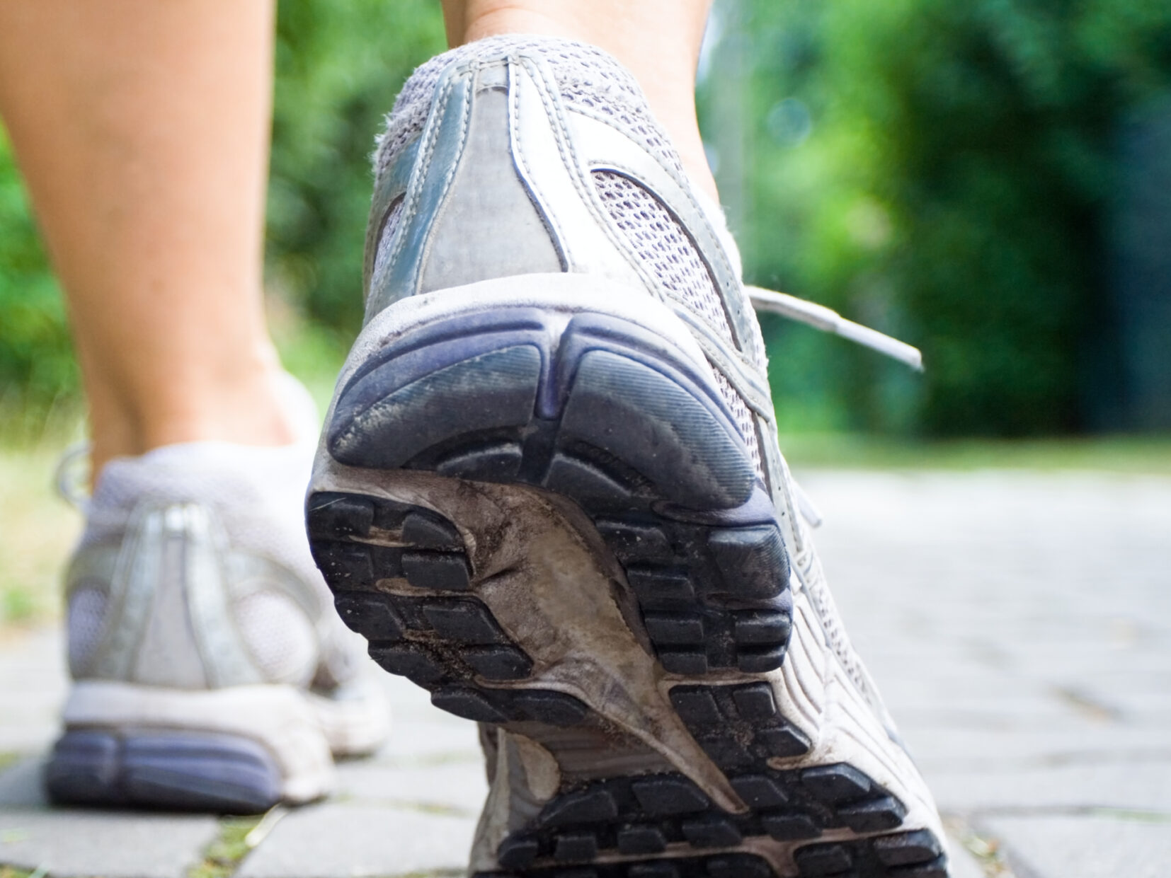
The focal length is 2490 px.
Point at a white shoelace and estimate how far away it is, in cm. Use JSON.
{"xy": [834, 325], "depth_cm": 53.6}
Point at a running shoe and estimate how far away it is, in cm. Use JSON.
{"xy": [597, 522], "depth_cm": 44.9}
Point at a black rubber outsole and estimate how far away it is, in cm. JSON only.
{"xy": [682, 593], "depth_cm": 45.2}
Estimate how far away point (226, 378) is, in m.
0.67
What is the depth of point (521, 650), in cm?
46.4
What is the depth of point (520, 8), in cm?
49.8
